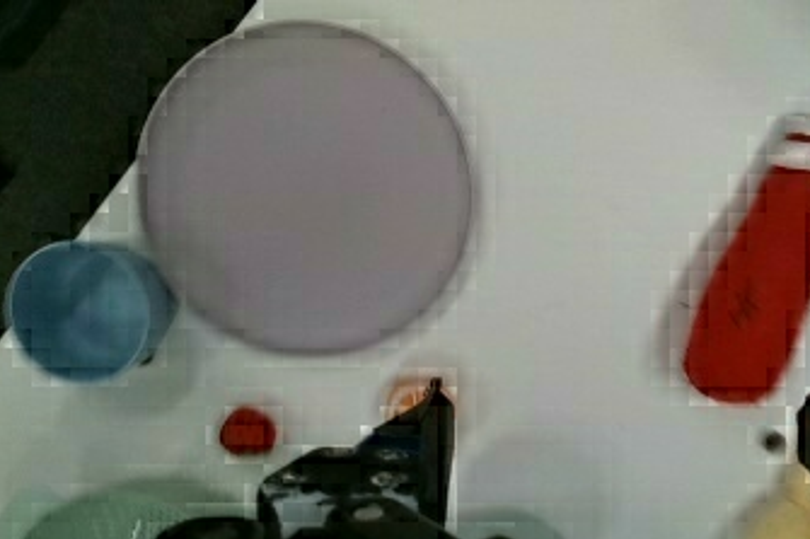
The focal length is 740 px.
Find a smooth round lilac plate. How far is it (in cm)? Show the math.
Pixel: (305, 165)
Endpoints: (141, 187), (470, 187)
Size in pixels = 470 - 141 = 329 px
True size ≈ 22.3 cm
Distance = focal length * true size / size in pixels = 740 * 22.3 / 329 = 50.2 cm
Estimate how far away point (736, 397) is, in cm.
51.3
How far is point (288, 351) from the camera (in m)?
0.52
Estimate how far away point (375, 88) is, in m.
0.51
